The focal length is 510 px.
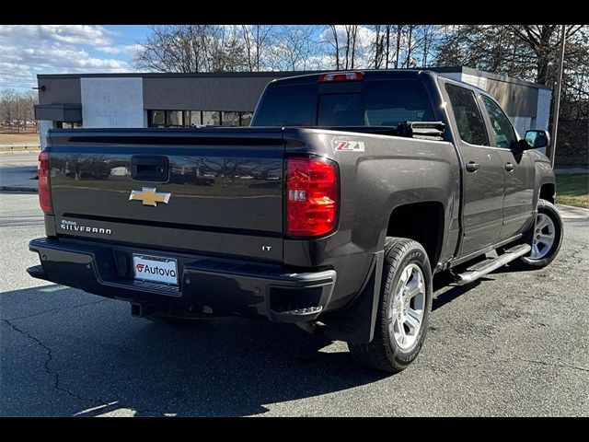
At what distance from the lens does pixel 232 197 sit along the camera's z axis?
9.34ft

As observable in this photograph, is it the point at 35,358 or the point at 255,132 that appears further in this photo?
the point at 35,358

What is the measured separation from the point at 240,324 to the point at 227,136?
2.13 m

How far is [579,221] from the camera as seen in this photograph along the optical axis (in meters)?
10.7

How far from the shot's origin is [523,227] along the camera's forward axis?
5820 millimetres

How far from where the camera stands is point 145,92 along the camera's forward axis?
23562 millimetres

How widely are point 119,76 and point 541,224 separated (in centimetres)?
2184

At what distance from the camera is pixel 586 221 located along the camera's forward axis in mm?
10750

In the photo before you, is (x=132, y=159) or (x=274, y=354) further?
(x=274, y=354)

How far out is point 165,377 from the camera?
345 centimetres

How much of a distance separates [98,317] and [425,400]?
118 inches

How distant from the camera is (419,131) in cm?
368

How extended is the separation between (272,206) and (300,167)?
0.87ft

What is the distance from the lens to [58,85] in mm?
25922

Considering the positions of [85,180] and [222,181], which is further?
[85,180]

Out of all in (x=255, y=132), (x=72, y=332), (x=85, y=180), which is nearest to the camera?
(x=255, y=132)

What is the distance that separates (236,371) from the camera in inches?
140

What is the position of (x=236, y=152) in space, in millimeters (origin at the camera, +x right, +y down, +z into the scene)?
(-329, -386, 2848)

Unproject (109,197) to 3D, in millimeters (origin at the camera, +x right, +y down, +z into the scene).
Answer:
(-1207, -153, 3295)

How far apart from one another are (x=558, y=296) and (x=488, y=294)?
0.73m

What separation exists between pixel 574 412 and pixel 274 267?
1990 millimetres

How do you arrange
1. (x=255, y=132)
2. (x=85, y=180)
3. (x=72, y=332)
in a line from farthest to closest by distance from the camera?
(x=72, y=332)
(x=85, y=180)
(x=255, y=132)

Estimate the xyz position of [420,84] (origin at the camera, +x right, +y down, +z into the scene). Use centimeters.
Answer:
(107, -116, 430)
